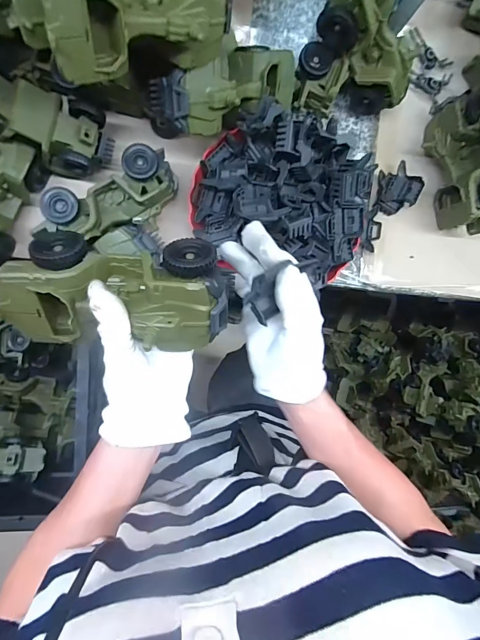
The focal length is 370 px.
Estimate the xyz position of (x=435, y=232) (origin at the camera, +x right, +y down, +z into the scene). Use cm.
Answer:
(31.3, -14.1, 59.7)

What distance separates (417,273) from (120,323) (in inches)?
19.35

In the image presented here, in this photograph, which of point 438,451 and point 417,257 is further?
point 438,451

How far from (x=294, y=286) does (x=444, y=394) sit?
97.5 cm

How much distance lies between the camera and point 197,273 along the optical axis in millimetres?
303

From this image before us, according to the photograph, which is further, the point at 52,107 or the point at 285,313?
the point at 52,107

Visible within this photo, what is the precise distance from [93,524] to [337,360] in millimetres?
795

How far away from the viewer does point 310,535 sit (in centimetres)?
22.9

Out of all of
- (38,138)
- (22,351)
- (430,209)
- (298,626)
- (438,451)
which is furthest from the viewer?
(438,451)

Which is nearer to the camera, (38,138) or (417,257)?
(38,138)

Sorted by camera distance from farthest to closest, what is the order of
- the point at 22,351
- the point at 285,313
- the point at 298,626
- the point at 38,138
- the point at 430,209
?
the point at 22,351
the point at 430,209
the point at 38,138
the point at 285,313
the point at 298,626

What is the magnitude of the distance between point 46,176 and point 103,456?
1.323ft

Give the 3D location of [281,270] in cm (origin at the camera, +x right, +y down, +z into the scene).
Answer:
(3.2, -3.8, 28.5)

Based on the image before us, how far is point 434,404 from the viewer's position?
93.4 cm

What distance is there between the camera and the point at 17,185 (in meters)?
0.459

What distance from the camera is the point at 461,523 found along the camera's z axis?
112.6cm

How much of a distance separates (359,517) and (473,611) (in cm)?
7.0

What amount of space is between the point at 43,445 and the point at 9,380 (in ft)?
0.487

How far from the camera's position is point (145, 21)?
0.342 meters

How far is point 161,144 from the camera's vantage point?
1.816 feet

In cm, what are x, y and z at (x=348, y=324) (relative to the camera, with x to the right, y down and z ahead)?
(29.8, 1.3, 102.1)

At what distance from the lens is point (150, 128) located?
0.545 metres

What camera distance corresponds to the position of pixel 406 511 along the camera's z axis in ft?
1.108
